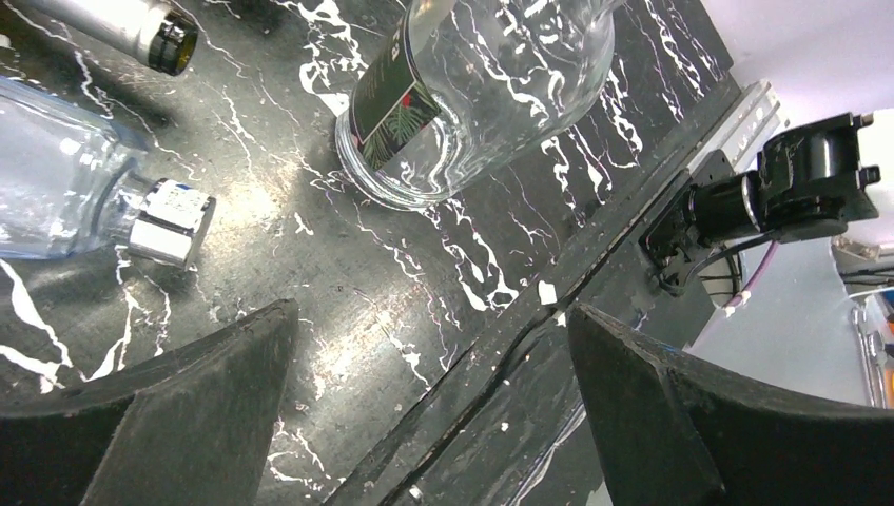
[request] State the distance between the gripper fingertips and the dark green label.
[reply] About 4.4 inches.
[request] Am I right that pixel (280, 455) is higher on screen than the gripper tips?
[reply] No.
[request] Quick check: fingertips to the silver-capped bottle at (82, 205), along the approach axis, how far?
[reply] About 1.2 inches.
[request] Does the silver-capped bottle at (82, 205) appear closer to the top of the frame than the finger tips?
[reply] Yes.
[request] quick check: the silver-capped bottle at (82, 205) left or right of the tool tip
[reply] Left.
